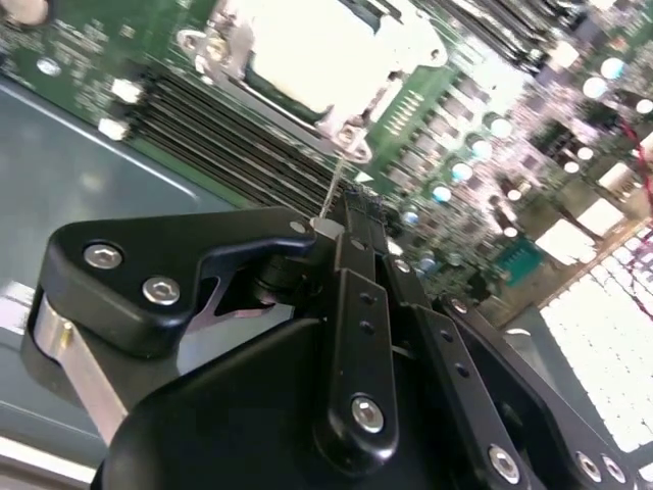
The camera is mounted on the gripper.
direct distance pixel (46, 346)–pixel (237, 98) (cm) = 14
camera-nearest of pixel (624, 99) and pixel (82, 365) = pixel (82, 365)
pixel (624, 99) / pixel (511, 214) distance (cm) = 7
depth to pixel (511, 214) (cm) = 22
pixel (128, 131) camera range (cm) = 19
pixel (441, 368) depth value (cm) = 8
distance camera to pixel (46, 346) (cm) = 8
